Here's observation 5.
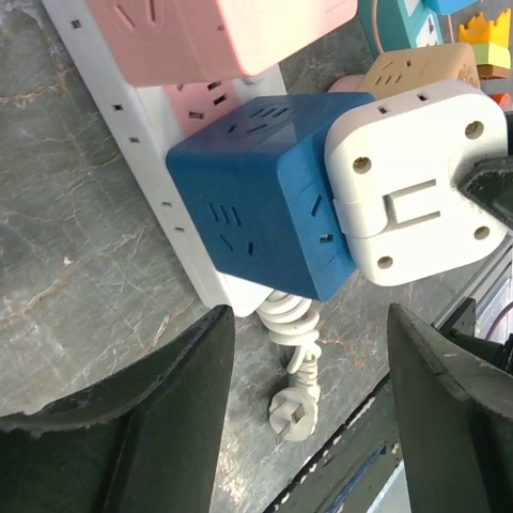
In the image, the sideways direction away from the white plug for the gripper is left.
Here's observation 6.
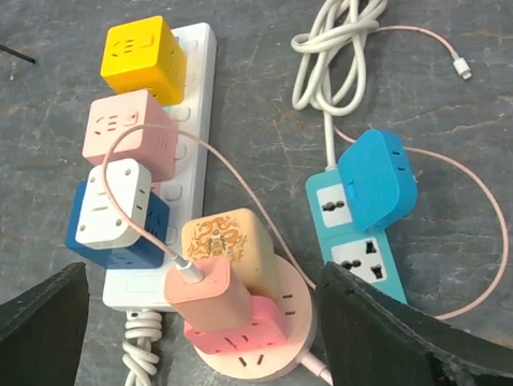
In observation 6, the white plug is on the left.
